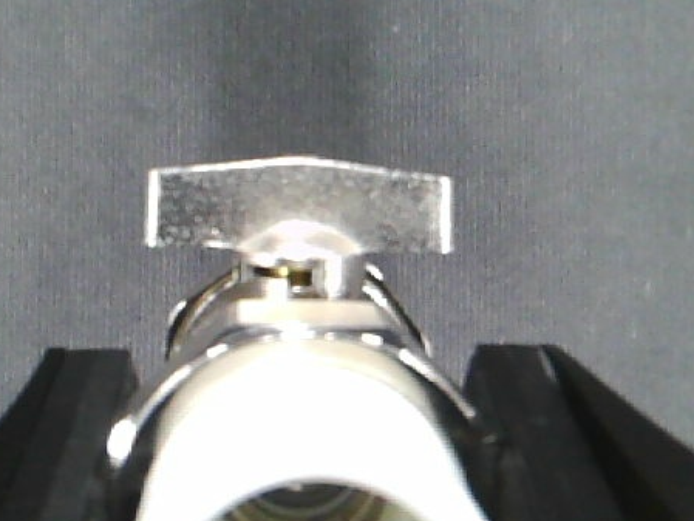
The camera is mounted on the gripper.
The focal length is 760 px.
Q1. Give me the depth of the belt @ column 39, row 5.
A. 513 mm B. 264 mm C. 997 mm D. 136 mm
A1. B

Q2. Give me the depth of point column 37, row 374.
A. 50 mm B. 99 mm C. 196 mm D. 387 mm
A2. B

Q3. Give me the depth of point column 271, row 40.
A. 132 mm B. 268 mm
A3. B

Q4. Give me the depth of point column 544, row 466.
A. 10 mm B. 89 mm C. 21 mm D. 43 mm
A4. B

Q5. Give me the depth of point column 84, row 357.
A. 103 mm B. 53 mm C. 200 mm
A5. A

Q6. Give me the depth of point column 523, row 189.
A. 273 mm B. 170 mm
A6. A

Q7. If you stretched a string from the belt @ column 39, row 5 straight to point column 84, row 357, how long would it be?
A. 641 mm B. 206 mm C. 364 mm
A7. B

